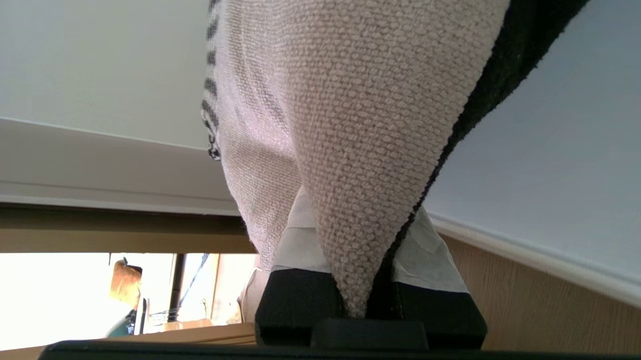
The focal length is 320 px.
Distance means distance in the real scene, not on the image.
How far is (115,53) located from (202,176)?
0.218 meters

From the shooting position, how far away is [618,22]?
1.551ft

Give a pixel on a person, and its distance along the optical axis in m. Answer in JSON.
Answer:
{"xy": [125, 284], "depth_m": 2.654}

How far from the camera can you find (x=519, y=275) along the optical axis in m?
0.633

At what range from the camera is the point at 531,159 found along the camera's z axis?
1.842 feet

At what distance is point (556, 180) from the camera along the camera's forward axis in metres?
0.527

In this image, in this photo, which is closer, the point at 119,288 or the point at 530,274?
the point at 530,274

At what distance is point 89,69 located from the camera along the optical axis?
436 mm

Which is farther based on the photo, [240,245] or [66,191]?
[240,245]

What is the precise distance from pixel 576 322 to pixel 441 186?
1.087 ft

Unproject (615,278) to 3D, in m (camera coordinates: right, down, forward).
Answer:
(0.425, 0.142, 0.461)

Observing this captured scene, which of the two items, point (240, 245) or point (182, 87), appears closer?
point (182, 87)

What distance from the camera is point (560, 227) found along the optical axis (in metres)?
0.519

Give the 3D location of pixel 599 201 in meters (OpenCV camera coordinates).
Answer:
(0.416, 0.031, 0.478)

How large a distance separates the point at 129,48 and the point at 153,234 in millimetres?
360

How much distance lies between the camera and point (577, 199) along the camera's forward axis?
1.647ft

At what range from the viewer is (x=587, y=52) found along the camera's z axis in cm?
50.1

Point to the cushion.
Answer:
(360, 125)

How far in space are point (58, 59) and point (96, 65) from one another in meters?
0.041
